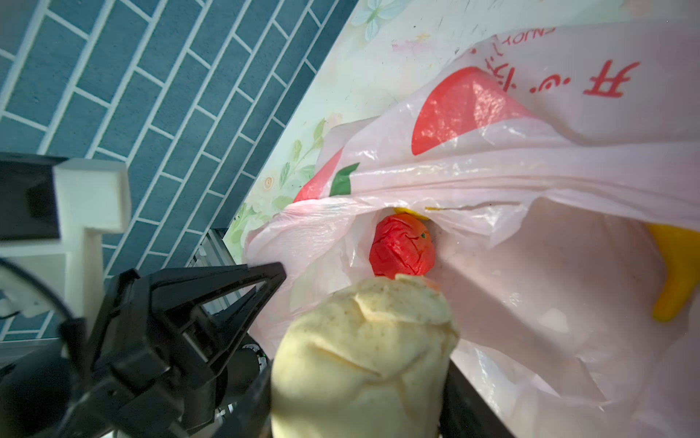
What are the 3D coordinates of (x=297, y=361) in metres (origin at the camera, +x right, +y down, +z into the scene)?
(-0.018, 0.038, 0.074)

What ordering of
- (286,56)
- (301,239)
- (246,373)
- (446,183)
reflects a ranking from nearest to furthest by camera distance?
(446,183) < (301,239) < (246,373) < (286,56)

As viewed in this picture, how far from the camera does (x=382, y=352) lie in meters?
0.073

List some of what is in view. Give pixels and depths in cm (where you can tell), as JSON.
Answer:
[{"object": "cream lumpy fruit", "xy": [363, 353], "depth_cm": 7.3}, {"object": "wrinkled red fruit", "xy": [402, 248], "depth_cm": 23.1}, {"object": "yellow banana", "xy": [678, 265]}]

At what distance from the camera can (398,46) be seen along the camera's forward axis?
14.79 inches

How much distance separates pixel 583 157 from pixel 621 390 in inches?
7.87

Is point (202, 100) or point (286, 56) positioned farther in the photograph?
point (286, 56)

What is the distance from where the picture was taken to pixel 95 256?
0.378 ft

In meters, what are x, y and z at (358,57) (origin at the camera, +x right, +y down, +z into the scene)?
(0.005, -0.273, 0.418)

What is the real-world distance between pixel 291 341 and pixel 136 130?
0.475m

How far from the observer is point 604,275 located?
198 millimetres

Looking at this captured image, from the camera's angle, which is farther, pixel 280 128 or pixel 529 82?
pixel 280 128

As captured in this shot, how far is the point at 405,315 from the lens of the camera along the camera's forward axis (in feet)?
0.258

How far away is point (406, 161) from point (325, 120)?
1.135 feet

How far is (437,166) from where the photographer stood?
10.6cm

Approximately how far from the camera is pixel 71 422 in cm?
9.9

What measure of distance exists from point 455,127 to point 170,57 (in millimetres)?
454

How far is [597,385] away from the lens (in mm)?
185
